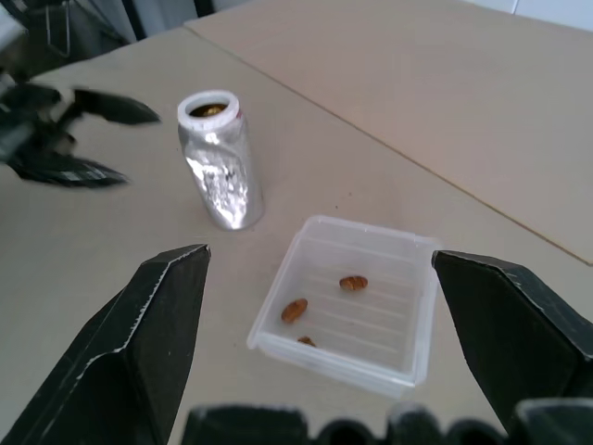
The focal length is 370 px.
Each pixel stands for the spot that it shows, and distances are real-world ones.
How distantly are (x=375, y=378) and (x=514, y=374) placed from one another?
18.1cm

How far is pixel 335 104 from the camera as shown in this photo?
466mm

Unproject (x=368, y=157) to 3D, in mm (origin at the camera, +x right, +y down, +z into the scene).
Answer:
(82, -69, 394)

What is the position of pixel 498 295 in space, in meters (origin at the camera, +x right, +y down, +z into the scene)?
(0.042, 0.015, 0.075)

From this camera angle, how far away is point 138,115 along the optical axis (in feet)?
0.993

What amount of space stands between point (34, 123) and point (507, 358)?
0.946 ft

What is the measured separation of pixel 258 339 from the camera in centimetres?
26.0

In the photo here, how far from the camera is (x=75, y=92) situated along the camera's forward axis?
29.5 cm

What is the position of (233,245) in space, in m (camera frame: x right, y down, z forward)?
(-0.052, 0.021, 0.330)

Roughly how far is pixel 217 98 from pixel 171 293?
0.238 meters

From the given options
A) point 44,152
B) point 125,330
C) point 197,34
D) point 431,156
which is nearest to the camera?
point 125,330

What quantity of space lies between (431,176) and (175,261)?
1.097ft

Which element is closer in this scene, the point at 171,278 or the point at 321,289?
the point at 171,278

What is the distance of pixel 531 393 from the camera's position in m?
0.066

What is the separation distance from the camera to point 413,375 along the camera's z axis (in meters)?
0.232

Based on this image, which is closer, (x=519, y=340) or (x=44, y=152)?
(x=519, y=340)

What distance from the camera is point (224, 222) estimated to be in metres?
0.333

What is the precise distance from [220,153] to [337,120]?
210 mm

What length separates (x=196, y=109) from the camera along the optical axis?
0.934 feet

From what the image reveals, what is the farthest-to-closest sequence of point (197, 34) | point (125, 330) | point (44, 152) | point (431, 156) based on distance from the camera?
point (197, 34) → point (431, 156) → point (44, 152) → point (125, 330)

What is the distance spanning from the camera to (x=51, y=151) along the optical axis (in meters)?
0.250

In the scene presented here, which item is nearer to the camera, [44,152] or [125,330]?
[125,330]
